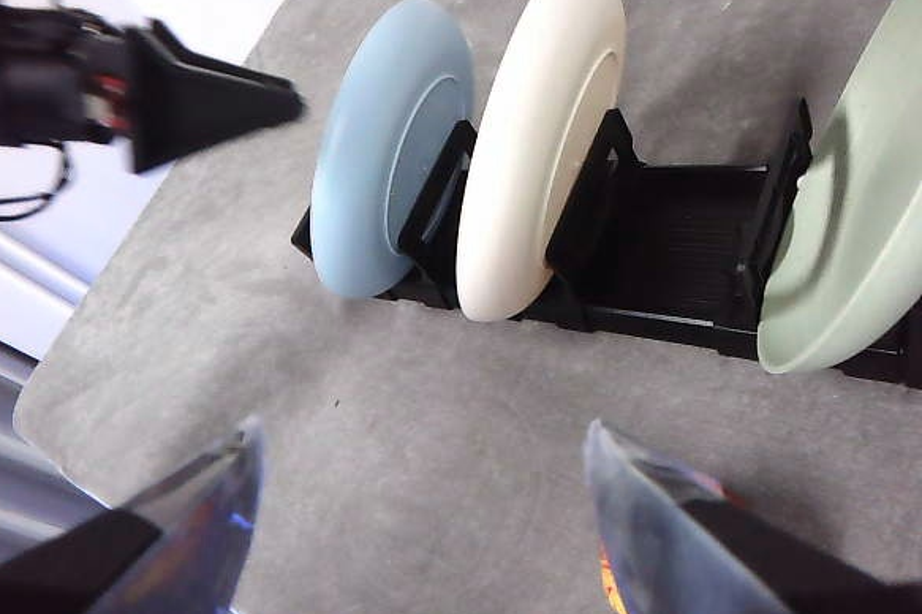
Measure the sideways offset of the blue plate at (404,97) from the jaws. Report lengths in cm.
1.3 centimetres to the left

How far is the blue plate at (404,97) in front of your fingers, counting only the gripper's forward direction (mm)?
298 millimetres

